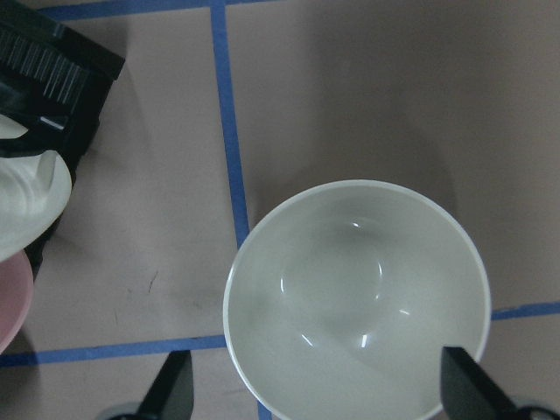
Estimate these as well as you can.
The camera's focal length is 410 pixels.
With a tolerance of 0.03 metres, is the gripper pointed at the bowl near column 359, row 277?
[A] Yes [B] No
B
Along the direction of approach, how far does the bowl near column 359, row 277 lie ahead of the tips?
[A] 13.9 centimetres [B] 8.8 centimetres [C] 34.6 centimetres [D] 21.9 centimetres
A
